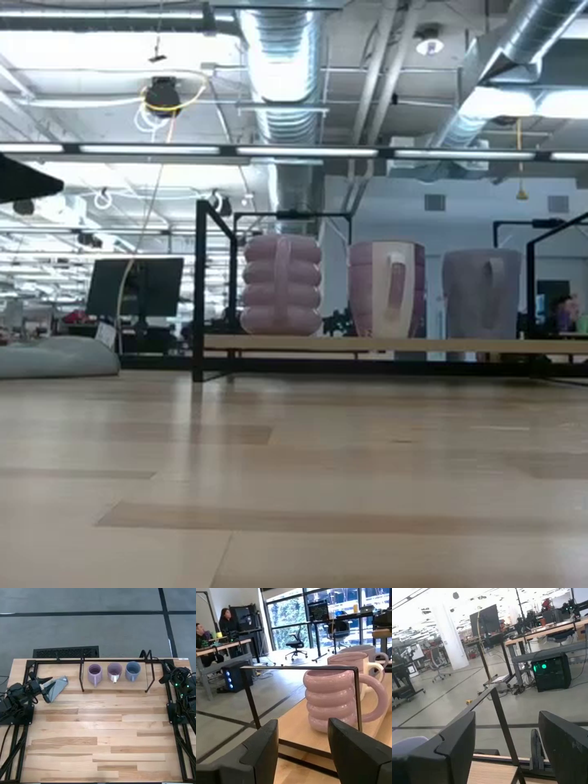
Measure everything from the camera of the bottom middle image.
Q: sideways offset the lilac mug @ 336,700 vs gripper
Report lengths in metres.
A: right: 0.07 metres
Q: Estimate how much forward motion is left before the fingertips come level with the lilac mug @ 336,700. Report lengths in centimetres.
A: roughly 18 centimetres
